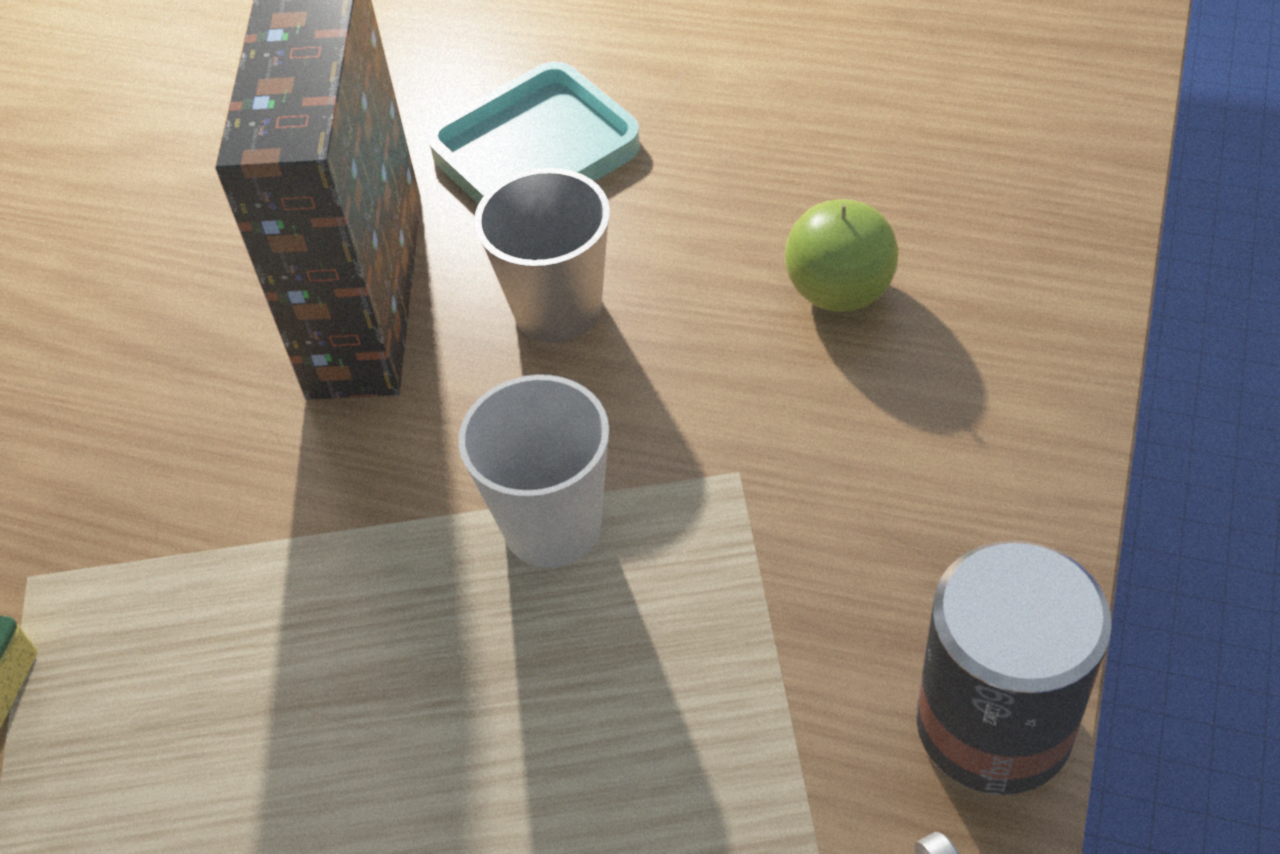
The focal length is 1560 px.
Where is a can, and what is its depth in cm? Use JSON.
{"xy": [1010, 665], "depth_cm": 64.2}
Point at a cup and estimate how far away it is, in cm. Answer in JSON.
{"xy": [547, 231], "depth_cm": 91.4}
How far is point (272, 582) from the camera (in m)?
0.823
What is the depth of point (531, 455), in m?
0.824
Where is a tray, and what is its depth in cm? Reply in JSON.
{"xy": [534, 131], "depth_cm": 101.8}
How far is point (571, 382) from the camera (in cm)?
78.5
